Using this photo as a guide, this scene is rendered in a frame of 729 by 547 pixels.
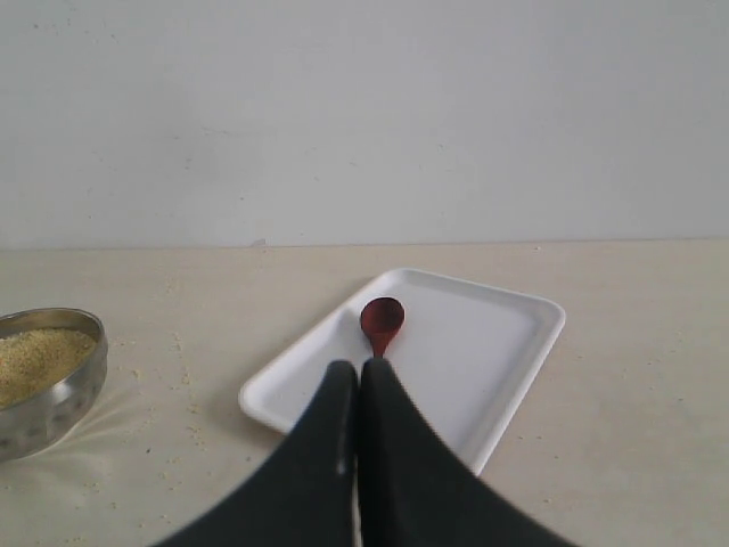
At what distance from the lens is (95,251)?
0.762 m

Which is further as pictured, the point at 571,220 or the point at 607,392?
the point at 571,220

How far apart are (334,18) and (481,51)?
159 mm

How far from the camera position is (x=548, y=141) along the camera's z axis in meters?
0.627

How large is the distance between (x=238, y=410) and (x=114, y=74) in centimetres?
43.6

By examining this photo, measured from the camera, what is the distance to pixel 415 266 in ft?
2.145

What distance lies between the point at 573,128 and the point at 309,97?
0.295 m

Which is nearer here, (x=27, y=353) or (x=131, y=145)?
(x=27, y=353)

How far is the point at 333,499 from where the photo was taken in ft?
0.225

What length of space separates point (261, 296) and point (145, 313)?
121 millimetres

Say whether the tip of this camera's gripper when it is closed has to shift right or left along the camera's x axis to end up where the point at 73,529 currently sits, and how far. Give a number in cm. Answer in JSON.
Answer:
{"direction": "left", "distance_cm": 18.0}

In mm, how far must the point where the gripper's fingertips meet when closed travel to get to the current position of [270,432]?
325

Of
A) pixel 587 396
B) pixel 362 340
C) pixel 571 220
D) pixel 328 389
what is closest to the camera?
pixel 328 389

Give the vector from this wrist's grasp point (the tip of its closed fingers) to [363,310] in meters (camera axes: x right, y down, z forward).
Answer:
(0.002, 0.026, 0.413)

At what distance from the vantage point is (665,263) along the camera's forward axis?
2.022ft

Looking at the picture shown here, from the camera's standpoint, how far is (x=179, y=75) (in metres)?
0.648

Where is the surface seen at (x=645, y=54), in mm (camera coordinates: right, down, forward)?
(287, -198, 574)

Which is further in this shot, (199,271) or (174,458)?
(199,271)

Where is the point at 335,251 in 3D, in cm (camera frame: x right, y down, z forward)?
(-3.3, 0.2, 70.6)

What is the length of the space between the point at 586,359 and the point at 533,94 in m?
0.290

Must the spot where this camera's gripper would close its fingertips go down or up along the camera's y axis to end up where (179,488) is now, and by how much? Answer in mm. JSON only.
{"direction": "down", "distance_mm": 128}

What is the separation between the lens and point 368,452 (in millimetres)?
92

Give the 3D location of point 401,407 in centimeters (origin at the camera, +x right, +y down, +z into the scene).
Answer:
(0.7, 2.7, 9.4)

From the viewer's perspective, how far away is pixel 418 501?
68 millimetres

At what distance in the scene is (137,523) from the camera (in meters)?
0.355

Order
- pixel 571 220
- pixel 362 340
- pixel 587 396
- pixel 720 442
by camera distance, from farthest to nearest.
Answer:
1. pixel 571 220
2. pixel 362 340
3. pixel 587 396
4. pixel 720 442

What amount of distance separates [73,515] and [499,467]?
27.8 centimetres
